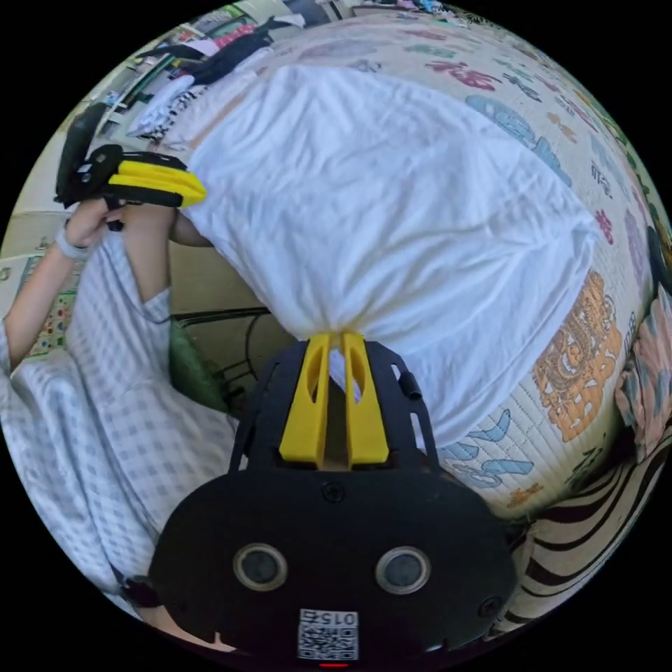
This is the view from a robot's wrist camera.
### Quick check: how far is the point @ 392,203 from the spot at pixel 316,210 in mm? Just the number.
61

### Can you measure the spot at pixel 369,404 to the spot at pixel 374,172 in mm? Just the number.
171

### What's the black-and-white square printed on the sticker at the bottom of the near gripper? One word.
Code

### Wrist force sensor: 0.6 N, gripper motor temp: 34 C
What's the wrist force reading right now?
The wrist force sensor reads 0.6 N.

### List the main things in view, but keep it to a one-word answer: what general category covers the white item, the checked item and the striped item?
Fabric

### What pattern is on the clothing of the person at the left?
It has a pale grey-blue and white checked pattern.

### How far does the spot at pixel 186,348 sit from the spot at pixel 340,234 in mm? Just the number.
239

